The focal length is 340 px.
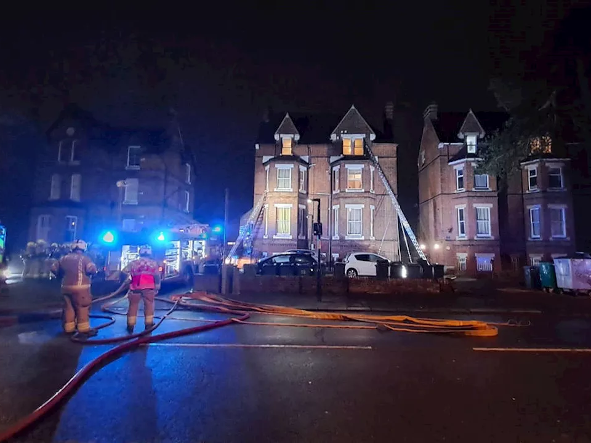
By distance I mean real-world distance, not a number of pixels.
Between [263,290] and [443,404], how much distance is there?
11063 millimetres

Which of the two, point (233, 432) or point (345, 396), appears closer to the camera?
point (233, 432)

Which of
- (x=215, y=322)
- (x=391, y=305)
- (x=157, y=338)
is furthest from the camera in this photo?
(x=391, y=305)

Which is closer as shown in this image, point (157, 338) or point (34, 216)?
point (157, 338)

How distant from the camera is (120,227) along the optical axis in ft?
95.9

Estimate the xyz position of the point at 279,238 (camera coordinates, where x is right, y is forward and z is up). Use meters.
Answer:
(-1.20, 26.44, -1.31)

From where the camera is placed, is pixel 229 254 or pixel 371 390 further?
pixel 229 254

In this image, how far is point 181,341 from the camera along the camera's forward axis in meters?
7.05

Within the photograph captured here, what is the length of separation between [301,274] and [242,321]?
328 inches

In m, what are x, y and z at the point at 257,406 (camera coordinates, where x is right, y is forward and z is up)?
(-0.45, 4.07, -2.19)

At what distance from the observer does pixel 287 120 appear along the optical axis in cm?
2817

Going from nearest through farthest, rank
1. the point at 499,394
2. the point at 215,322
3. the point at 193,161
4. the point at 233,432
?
the point at 233,432 < the point at 499,394 < the point at 215,322 < the point at 193,161

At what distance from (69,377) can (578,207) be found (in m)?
41.2

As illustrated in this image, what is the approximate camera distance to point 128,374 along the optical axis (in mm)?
5198

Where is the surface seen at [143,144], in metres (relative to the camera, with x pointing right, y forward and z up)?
(-13.12, 30.47, 6.64)

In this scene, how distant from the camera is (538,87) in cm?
1678

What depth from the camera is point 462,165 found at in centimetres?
2543

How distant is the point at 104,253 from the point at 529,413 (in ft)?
73.9

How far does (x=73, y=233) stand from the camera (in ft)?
95.7

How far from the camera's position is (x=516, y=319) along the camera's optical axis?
9.26 meters

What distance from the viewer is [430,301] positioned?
1221 centimetres

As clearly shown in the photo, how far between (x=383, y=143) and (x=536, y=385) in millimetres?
24740

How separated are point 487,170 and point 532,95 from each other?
14.3 feet
